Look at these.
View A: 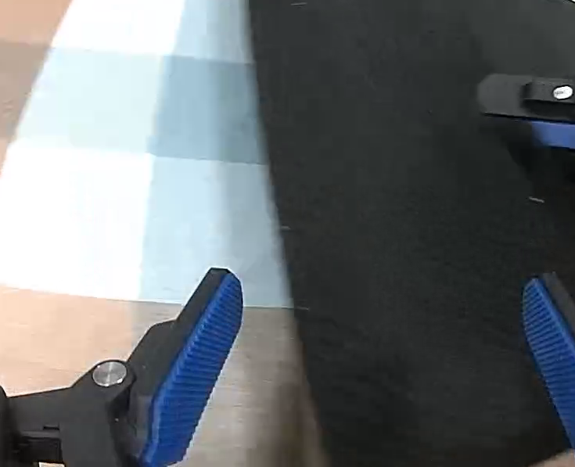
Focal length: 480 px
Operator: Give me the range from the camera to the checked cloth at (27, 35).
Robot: 211 mm.
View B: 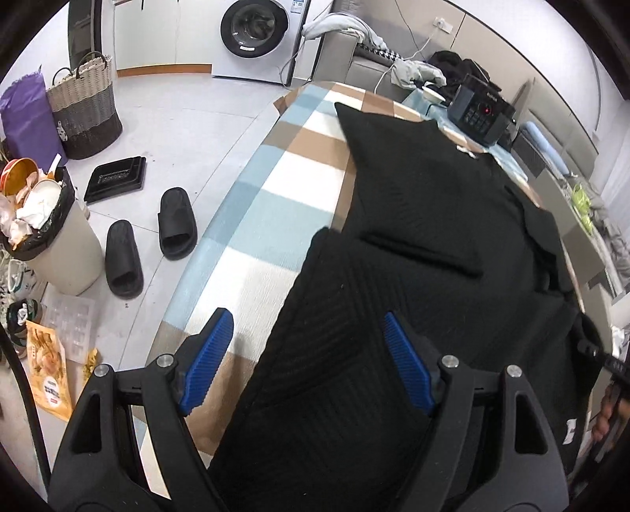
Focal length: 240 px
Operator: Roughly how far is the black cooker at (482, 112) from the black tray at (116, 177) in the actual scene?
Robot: 1453 mm.
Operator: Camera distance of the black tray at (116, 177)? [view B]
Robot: 684 mm.
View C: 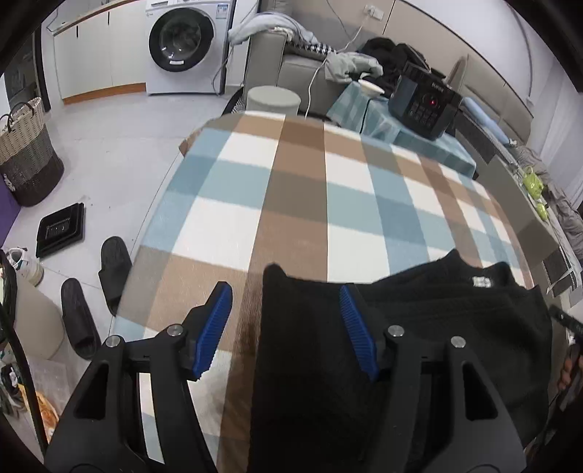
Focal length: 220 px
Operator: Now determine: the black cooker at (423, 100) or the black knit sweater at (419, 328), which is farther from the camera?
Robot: The black cooker.
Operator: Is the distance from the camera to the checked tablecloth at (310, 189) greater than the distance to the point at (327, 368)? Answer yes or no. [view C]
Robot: Yes.
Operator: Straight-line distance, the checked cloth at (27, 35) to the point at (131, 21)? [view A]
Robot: 59 mm.
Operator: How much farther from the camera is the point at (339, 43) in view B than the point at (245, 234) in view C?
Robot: 866 mm.
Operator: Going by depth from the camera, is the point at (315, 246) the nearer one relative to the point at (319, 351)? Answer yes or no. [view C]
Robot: No.
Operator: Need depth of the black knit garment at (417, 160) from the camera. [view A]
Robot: 201 mm.
